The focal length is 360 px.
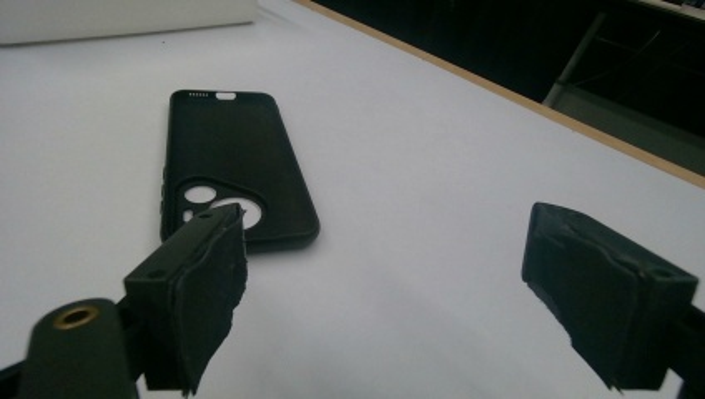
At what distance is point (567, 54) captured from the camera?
58.75 inches

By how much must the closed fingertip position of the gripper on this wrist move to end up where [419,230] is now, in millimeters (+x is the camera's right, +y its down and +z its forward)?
(34, 13, 113)

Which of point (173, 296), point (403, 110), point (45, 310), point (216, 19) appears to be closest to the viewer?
point (173, 296)

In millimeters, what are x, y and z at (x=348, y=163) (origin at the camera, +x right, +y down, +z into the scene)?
(-2, -26, 263)

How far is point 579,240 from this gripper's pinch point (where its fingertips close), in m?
0.054

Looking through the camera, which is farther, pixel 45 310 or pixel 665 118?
pixel 665 118

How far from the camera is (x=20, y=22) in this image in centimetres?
28.3

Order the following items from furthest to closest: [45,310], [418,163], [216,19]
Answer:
1. [216,19]
2. [418,163]
3. [45,310]

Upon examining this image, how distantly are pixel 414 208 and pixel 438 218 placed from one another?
16mm

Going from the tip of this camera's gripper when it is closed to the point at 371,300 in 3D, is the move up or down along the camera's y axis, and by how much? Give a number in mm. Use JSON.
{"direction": "down", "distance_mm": 44}

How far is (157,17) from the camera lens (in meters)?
0.354

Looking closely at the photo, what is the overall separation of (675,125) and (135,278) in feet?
6.260

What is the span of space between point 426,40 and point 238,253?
161.1 cm

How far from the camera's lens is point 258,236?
0.191m

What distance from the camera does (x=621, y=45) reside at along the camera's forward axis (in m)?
1.428

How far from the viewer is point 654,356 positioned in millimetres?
66

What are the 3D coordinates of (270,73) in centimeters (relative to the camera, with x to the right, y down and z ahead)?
(-7.9, -12.1, 35.0)

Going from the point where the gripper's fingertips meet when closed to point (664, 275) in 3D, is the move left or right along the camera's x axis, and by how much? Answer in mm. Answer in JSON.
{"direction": "right", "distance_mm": 45}

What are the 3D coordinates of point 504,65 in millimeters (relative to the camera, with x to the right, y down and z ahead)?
(772, -674, 1817)

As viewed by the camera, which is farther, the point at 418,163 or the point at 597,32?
the point at 597,32

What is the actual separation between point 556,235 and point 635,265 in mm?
19

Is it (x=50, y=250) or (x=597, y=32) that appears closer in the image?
(x=50, y=250)

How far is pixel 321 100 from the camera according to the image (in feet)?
1.078

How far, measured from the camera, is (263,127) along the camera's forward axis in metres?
0.272

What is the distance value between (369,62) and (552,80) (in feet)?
4.885

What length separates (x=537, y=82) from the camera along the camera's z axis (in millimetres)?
1654

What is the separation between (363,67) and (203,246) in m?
0.376
